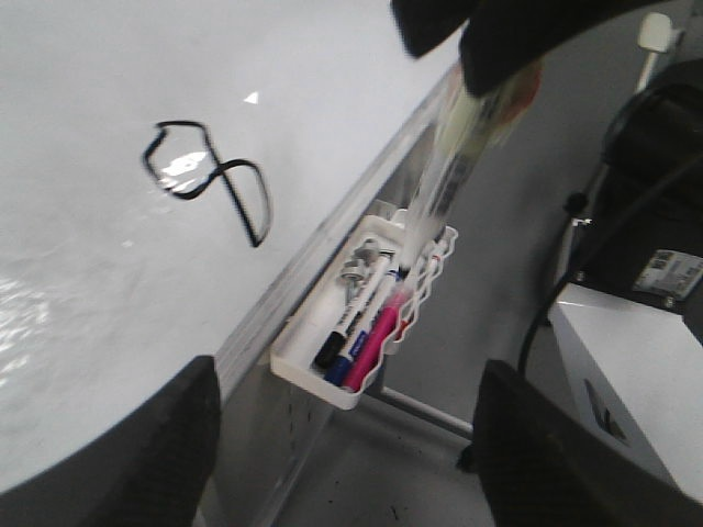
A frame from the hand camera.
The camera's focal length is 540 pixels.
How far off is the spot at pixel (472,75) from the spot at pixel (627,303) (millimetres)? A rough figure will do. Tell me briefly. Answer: Roughly 364 mm.
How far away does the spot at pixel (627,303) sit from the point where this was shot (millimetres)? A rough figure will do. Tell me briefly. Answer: Roughly 437 mm.
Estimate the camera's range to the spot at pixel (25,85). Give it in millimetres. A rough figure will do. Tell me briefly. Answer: About 238 mm.
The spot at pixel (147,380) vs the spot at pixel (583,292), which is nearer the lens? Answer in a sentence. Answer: The nearer one is the spot at pixel (147,380).
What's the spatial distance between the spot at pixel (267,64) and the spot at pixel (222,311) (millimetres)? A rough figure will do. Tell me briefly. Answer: Looks like 161 mm.
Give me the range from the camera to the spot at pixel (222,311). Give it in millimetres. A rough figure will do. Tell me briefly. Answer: 287 mm, roughly.
